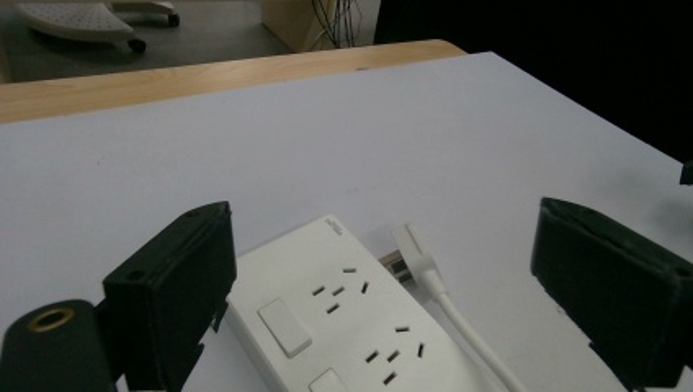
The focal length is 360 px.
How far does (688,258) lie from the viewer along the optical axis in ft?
1.03

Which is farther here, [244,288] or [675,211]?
[675,211]

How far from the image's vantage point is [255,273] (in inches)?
7.62

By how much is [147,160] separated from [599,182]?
1.439ft

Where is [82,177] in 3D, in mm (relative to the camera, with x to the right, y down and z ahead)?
(-184, -13, 246)

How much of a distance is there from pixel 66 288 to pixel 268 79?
309mm

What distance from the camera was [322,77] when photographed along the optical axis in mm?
424

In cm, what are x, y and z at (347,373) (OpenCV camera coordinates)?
(0.1, 8.4, 16.6)

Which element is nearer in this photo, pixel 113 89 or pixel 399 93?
pixel 113 89

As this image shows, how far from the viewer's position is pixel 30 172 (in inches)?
9.47

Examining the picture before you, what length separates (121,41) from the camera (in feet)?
5.34

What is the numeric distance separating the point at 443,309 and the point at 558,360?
8.9 cm

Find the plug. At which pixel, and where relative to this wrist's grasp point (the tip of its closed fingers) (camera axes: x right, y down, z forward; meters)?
(414, 249), offset (0.031, 0.026, 0.102)

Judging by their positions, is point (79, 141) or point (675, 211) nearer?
point (79, 141)

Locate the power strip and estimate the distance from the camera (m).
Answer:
(344, 325), 0.182 m

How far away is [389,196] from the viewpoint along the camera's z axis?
29.5cm

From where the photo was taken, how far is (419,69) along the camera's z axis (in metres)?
0.50

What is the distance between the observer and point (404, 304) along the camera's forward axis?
19.7 cm

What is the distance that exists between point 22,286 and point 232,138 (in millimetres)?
174
